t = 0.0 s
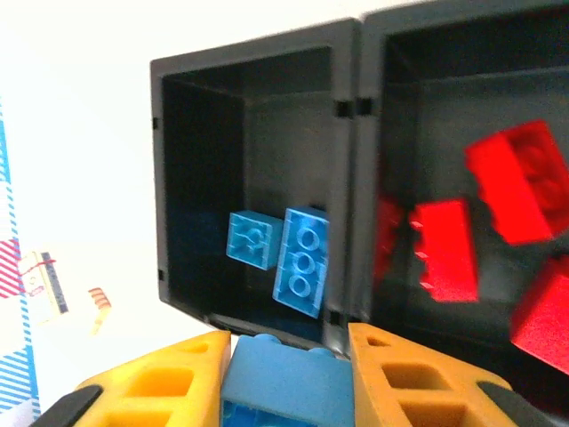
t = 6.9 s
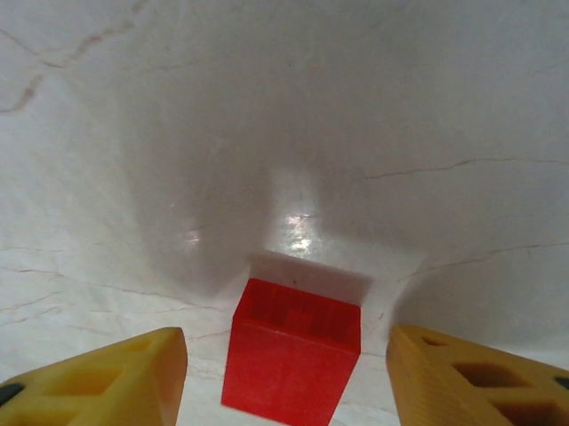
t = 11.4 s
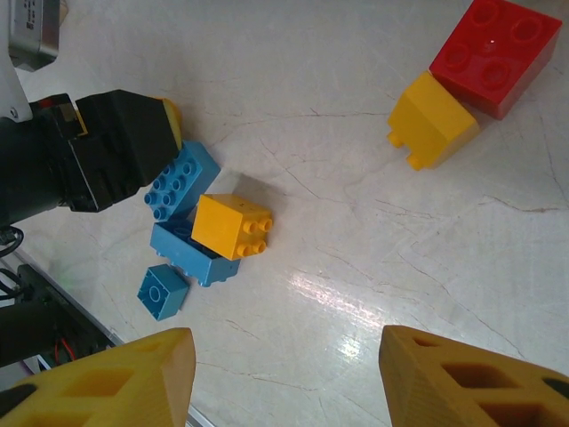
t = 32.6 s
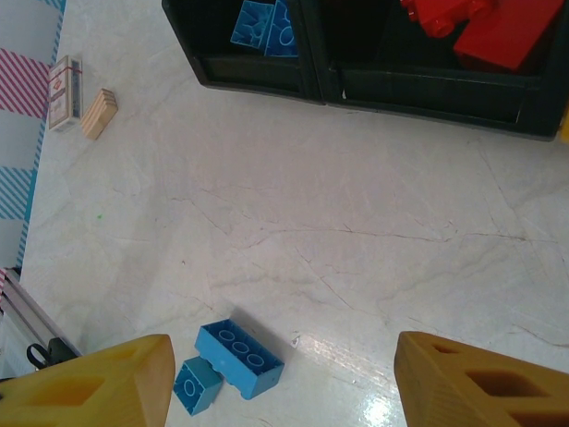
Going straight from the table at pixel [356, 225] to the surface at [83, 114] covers 42 cm.
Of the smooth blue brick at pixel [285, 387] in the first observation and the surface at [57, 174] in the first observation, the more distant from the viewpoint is the surface at [57, 174] in the first observation.
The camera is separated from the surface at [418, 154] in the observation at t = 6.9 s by 7 cm.
